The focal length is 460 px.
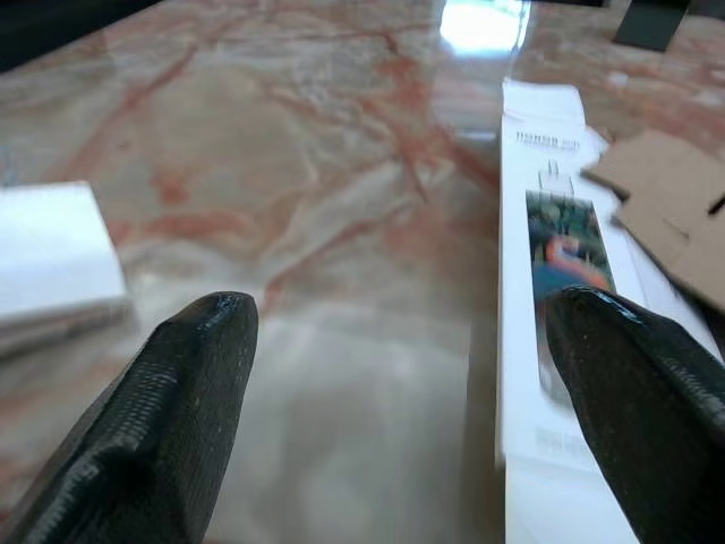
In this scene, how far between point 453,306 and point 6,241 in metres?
0.205

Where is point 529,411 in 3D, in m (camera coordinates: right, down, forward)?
(0.050, 0.044, 0.142)

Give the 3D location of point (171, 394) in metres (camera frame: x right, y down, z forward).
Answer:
(-0.027, 0.017, 0.062)

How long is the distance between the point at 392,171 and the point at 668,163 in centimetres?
16.8

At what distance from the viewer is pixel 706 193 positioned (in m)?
0.260

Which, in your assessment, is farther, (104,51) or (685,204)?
(104,51)

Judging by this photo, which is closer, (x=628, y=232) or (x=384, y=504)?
(x=384, y=504)

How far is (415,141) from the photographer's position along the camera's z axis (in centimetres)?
34.6

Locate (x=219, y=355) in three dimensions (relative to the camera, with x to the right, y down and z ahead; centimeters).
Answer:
(-2.5, 1.5, 7.7)

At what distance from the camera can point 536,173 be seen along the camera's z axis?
0.255 meters

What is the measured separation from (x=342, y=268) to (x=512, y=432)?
12.2 centimetres

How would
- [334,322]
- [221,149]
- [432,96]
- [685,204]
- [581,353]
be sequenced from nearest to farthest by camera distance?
[581,353], [334,322], [685,204], [221,149], [432,96]

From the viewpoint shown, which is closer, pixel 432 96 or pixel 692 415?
pixel 692 415

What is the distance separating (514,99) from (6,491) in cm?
34.5

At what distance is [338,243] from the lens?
25.0 cm

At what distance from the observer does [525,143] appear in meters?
0.281

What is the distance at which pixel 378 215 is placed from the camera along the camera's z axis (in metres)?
0.271

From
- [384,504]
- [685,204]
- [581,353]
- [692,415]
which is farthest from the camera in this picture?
[685,204]

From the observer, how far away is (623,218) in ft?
0.747

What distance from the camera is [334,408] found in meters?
0.173

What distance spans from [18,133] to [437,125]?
0.311 meters

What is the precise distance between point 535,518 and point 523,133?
9.29 inches

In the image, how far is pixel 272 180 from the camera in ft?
0.968
